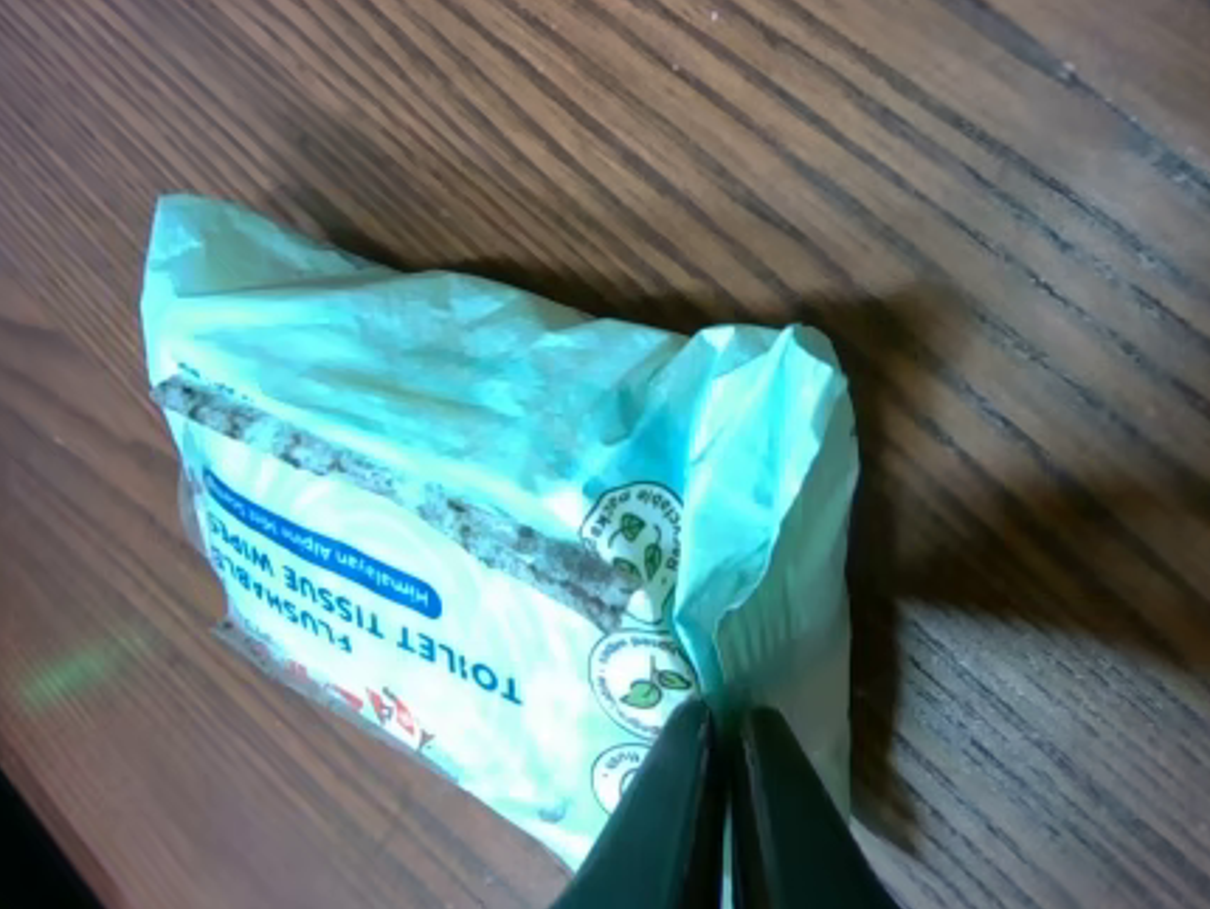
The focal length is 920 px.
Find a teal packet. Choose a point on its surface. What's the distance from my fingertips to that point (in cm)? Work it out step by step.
Where the fingertips would meet: at (723, 756), depth ≈ 9.5 cm
Teal packet: at (519, 491), depth ≈ 10.2 cm
Forward = object depth − fingertip depth = 10.2 − 9.5 = 0.7 cm
Right of the fingertips ≈ -2.3 cm
Down from the fingertips ≈ -2.7 cm
Distance = √(forward² + right² + down²) = √(0.7² + (-2.3)² + (-2.7)²) = 3.6 cm
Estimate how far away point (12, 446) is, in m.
0.230
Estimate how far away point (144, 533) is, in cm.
20.6
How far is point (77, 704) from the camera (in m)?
0.255
